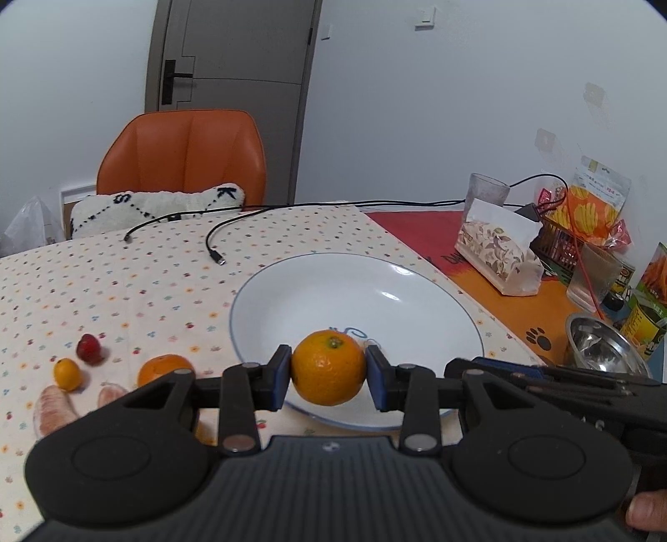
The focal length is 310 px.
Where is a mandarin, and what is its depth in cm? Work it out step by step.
Location: (328, 367)
Edge pixels: (291, 365), (365, 370)
Size in pixels = √((365 - 291)² + (370 - 365)²) = 74 px
Real size ≈ 3.3 cm
Depth = focal length · real size / size in pixels = 310 · 3.3 / 74 = 13.8 cm
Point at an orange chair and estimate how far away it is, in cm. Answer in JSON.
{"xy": [184, 154], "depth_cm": 72.9}
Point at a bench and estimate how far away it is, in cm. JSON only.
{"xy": [104, 284], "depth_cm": 28.1}
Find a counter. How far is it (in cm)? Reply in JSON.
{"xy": [125, 284], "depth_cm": 28.8}
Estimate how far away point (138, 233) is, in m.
0.39
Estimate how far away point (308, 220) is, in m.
0.49
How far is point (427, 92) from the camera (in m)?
0.90
